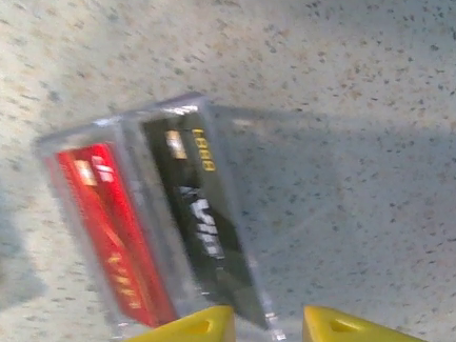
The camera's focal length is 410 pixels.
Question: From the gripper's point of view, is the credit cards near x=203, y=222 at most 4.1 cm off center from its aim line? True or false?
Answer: true

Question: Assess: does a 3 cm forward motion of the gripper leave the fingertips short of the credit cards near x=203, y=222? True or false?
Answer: true

